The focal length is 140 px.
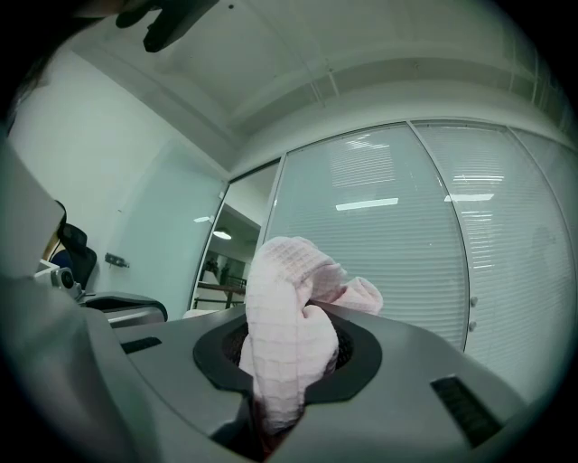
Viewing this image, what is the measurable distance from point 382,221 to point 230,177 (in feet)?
5.855

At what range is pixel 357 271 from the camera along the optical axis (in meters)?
0.545

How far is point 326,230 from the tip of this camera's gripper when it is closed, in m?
0.633

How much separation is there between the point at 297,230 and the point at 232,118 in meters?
2.259

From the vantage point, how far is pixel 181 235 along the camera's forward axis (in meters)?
1.184

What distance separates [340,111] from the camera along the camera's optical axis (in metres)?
1.120

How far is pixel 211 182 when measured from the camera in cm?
148.6

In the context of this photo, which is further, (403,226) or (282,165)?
(282,165)

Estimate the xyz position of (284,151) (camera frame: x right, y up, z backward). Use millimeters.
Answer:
(-59, 789, -1244)

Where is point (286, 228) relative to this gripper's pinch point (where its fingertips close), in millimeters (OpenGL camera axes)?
(-13, 68, -746)

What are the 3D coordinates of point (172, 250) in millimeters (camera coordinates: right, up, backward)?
(-1159, -199, -1088)

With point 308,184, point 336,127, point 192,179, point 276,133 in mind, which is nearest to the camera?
point 308,184

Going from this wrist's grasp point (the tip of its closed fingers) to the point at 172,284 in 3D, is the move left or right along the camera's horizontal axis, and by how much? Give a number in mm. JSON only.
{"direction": "left", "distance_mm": 1146}

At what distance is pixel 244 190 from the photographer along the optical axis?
211.9cm

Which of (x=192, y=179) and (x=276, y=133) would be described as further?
(x=276, y=133)

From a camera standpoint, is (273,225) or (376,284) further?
(273,225)

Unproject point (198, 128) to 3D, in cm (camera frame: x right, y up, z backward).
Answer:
(-137.5, 152.7, -153.0)

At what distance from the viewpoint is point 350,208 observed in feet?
2.215

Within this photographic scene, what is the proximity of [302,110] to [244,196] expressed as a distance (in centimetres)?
156.5

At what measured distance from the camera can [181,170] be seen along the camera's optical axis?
1198 millimetres

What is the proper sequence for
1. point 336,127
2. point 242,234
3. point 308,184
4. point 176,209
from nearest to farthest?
point 308,184 → point 336,127 → point 176,209 → point 242,234

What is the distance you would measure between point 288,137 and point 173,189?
1354 mm

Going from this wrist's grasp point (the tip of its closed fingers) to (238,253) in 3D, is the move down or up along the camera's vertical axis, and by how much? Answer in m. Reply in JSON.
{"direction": "down", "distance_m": 0.705}

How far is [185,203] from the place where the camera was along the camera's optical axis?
1232mm

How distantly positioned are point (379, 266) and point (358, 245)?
0.130 metres

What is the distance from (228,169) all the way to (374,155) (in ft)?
6.333

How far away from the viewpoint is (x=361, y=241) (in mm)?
584
